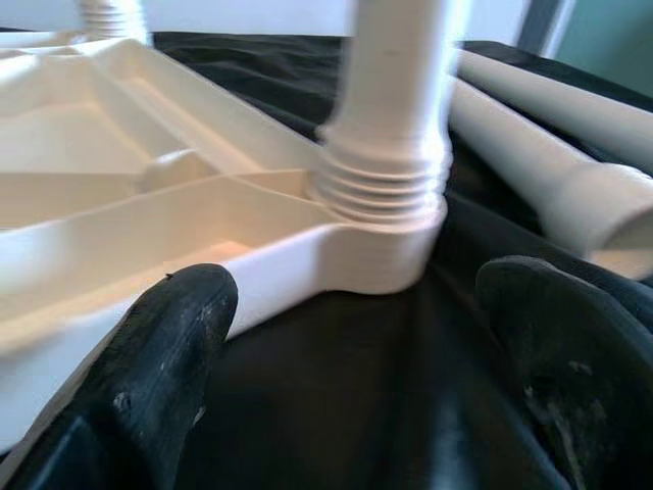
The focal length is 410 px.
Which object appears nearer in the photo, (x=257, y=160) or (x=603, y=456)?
(x=603, y=456)

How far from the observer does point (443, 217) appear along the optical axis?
18.3cm

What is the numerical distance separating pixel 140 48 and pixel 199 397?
0.327 meters

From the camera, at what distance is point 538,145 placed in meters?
0.217

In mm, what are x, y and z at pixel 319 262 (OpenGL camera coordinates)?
(-3, -9, -159)

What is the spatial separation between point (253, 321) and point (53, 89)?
9.50 inches

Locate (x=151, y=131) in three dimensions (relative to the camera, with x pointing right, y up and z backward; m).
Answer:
(-0.105, 0.064, -0.244)

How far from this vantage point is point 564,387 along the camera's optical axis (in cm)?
7.0

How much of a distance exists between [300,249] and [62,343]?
0.076 m

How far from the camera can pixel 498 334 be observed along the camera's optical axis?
94mm

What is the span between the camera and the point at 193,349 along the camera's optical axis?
2.84 inches

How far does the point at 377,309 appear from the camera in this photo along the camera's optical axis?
164 mm

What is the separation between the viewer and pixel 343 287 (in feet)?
0.558

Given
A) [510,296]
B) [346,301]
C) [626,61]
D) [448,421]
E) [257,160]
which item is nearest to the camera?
[510,296]

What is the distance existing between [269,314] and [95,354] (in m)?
0.095

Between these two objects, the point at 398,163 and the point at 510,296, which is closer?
the point at 510,296

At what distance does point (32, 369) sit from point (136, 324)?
58 mm

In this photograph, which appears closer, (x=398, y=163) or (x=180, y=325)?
(x=180, y=325)

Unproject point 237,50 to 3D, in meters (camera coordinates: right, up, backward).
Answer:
(-0.102, 0.210, -0.460)

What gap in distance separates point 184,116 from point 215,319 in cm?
25.1

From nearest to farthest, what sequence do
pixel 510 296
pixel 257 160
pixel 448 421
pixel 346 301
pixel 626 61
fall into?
1. pixel 510 296
2. pixel 448 421
3. pixel 346 301
4. pixel 257 160
5. pixel 626 61

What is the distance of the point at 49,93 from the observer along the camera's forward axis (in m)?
0.273

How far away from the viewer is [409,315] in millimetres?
163
